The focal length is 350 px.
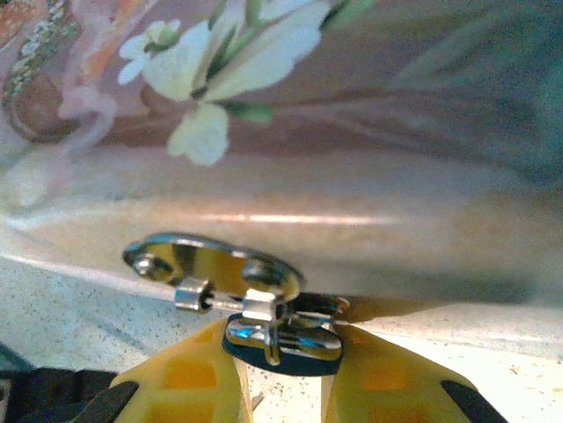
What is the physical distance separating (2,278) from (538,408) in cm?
46.3

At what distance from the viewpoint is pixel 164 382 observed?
0.208 feet

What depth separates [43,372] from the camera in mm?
164

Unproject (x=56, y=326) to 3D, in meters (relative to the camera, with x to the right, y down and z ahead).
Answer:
(-0.216, 0.106, 0.326)

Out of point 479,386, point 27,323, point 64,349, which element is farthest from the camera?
point 27,323

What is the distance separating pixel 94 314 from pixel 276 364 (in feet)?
0.938

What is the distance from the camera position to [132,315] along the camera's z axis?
27.6cm

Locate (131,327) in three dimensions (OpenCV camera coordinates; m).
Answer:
(-0.123, 0.091, 0.278)

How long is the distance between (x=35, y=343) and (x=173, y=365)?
1.223ft

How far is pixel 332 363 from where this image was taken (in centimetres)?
7.1

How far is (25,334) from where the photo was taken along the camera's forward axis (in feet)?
1.155

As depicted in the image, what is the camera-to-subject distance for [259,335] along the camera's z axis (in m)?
0.068

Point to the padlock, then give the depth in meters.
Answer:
[265, 333], 0.067 meters

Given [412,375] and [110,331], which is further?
[110,331]

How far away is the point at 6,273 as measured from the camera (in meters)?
0.355

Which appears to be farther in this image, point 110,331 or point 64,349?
point 64,349

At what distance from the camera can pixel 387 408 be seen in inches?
2.21

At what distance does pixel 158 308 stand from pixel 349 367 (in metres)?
0.225
